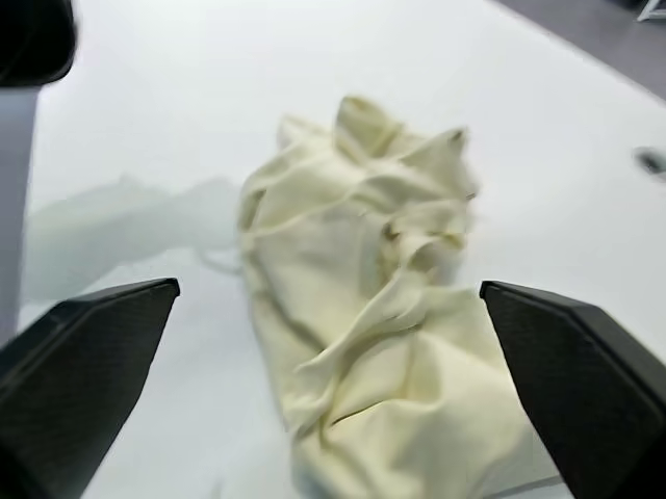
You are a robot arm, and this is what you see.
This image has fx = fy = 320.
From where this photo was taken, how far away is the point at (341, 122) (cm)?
24.6 cm, roughly.

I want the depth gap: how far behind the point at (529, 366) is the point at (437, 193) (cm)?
It's 15.1 cm deeper.

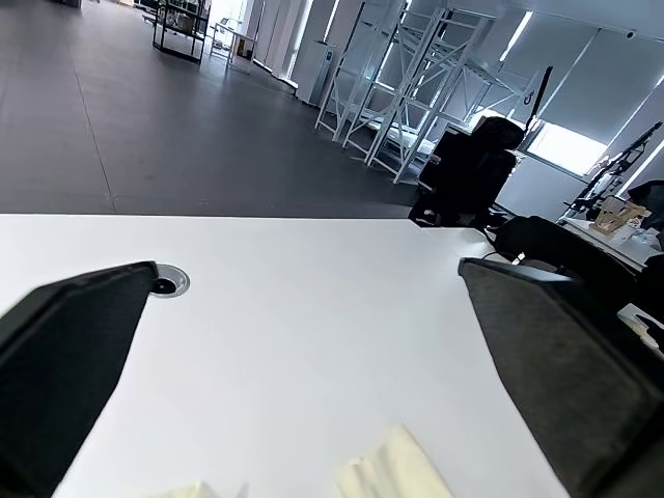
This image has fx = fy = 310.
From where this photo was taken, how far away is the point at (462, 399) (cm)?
41.3 cm, roughly.

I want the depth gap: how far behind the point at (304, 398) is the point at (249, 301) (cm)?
It's 8.6 cm deeper.

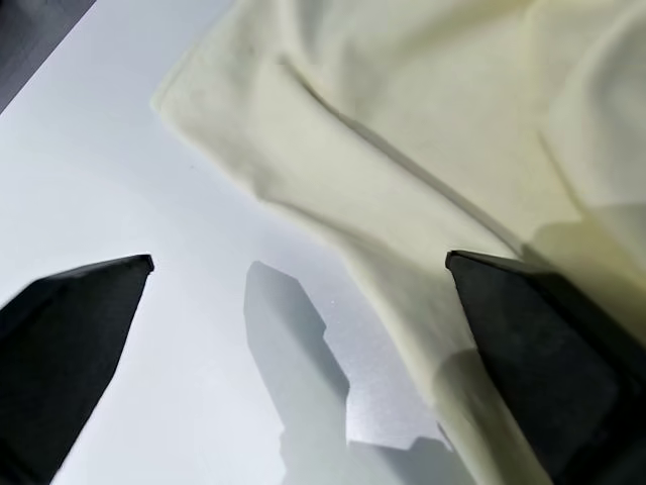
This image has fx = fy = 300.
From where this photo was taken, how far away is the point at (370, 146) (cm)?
12.5 cm, roughly.

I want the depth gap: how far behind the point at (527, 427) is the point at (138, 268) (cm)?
It's 3.0 cm deeper.

